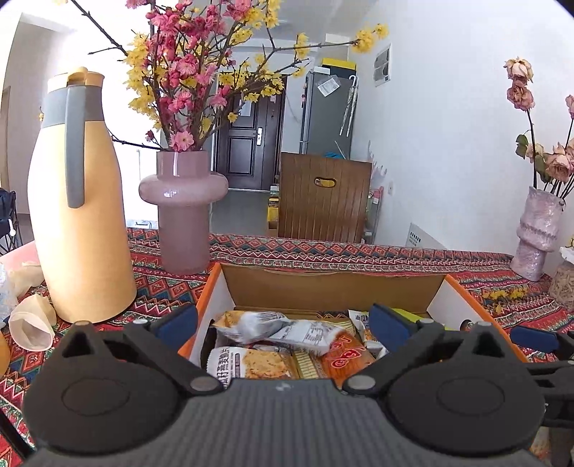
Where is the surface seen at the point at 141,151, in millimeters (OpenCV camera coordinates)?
(-1448, -888, 2343)

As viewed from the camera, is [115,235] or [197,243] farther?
[197,243]

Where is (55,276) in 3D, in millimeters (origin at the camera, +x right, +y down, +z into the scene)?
(-279, 45, 236)

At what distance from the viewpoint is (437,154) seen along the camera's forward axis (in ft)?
3.995

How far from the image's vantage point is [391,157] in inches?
71.35

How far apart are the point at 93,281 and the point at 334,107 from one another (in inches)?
117.55

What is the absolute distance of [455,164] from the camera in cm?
106.6

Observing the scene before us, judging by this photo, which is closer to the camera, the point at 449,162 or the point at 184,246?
the point at 184,246

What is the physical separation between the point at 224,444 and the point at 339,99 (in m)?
3.139

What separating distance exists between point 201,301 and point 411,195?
157.5 cm

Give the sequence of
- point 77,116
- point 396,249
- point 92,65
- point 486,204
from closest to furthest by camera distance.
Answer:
point 77,116
point 396,249
point 486,204
point 92,65

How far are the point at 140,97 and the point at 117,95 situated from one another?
2.620 meters

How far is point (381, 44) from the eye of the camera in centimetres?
180.5

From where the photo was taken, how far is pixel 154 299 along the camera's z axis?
348 millimetres

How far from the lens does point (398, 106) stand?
5.456ft

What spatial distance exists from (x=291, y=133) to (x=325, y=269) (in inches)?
167.59

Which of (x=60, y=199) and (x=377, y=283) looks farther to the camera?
(x=377, y=283)

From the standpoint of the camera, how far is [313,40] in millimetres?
3257

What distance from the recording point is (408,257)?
1.887 ft

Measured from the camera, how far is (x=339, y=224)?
117.0cm

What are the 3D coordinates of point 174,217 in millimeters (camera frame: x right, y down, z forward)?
(-169, -34, 390)

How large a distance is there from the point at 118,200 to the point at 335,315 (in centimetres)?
32.4

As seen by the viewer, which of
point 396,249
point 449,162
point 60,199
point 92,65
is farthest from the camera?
point 92,65
